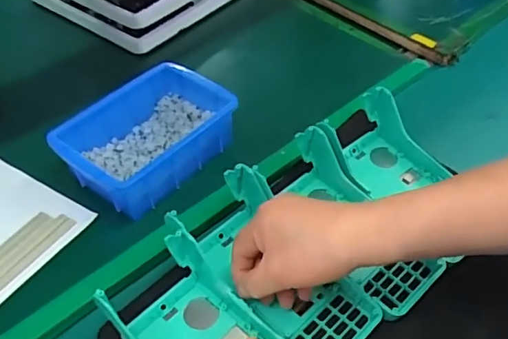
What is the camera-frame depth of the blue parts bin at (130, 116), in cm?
45.6
